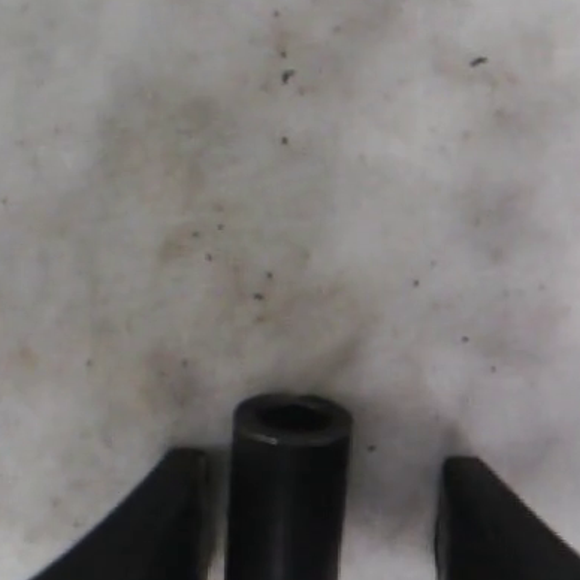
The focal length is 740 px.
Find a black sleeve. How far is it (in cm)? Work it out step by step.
Position in the image: (283, 526)
Opposite edges: (227, 517), (342, 524)
Apparent size = sqrt((342 - 227)**2 + (524 - 517)**2) = 115 px
True size ~ 1.6 cm
Depth = focal length * true size / apparent size = 740 * 1.6 / 115 = 10.3 cm
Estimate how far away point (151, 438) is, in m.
0.12
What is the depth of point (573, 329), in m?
0.12
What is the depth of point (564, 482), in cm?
12.3
